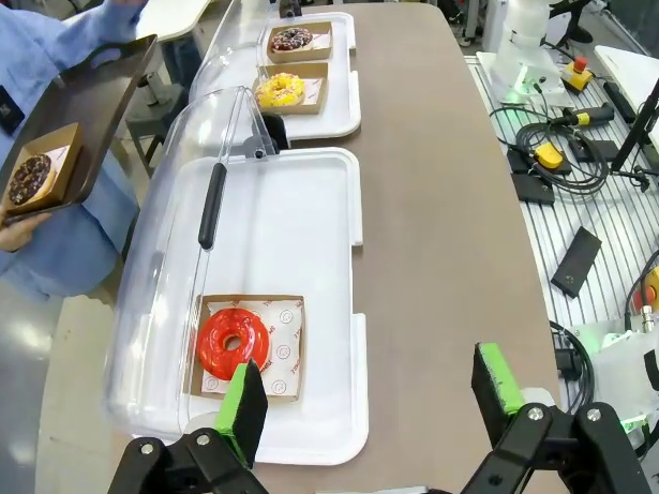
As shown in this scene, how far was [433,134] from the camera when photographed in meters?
0.640

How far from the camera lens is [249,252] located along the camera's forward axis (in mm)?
545

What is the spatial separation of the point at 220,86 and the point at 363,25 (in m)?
0.526

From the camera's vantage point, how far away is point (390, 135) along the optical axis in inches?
25.39

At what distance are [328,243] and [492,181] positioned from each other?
0.283 metres

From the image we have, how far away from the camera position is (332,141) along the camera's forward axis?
0.648 meters

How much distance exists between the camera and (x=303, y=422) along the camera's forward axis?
0.424 m

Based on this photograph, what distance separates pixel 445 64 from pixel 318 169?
0.400 meters

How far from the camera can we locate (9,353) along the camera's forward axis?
138.5cm

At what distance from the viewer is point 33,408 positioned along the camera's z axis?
4.092 feet

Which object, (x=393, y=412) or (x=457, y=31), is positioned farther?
(x=457, y=31)

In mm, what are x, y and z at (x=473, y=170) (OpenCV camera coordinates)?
(232, -123, 594)

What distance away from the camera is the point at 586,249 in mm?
642

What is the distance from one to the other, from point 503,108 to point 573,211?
323 millimetres

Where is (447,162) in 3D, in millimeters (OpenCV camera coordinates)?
(192, -138, 606)

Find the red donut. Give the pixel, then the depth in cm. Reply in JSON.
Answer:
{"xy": [233, 340], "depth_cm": 46.3}

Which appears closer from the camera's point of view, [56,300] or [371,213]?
[371,213]

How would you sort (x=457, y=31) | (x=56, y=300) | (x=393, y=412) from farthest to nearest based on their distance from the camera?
(x=457, y=31), (x=56, y=300), (x=393, y=412)
